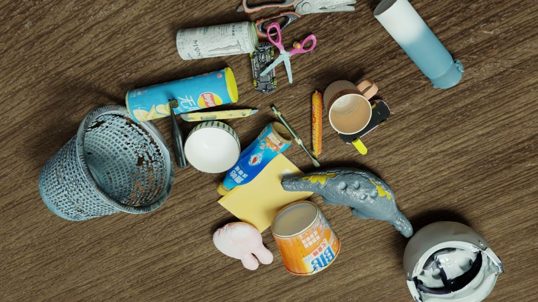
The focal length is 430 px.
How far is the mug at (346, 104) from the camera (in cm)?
86.0
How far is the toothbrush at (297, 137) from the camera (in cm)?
95.3
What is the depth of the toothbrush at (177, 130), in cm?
88.6
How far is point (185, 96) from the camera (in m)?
0.826
